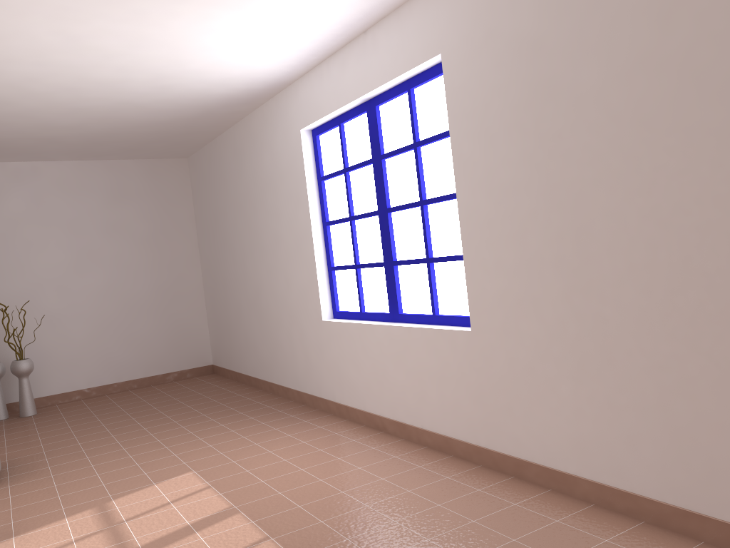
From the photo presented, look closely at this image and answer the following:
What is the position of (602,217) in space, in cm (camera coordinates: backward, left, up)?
(-250, -94, 22)

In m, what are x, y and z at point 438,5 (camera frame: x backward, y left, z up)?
(-3.21, -0.37, 1.36)

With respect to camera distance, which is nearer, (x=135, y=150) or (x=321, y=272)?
(x=321, y=272)

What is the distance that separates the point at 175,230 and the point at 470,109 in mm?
4893

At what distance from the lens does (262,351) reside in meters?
5.91

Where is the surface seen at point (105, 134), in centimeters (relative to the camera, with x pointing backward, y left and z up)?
(-567, 232, 125)

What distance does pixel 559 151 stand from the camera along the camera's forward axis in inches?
104

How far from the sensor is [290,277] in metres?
5.17

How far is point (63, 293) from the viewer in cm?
658

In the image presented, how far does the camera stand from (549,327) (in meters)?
2.80

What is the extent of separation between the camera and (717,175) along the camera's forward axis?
82.4 inches

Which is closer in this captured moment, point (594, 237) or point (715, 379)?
point (715, 379)

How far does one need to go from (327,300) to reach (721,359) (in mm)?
3022

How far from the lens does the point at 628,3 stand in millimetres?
2302

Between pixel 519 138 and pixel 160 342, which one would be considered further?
pixel 160 342

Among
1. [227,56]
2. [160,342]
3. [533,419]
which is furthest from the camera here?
[160,342]

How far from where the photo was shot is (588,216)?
2.56m

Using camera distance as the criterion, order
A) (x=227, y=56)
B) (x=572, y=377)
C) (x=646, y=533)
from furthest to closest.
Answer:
(x=227, y=56), (x=572, y=377), (x=646, y=533)

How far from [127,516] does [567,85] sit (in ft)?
9.45

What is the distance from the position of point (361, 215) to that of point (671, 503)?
2560 millimetres

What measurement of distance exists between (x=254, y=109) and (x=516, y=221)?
3.18m

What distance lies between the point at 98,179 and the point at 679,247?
6.11 meters

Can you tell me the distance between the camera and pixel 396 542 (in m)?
2.55
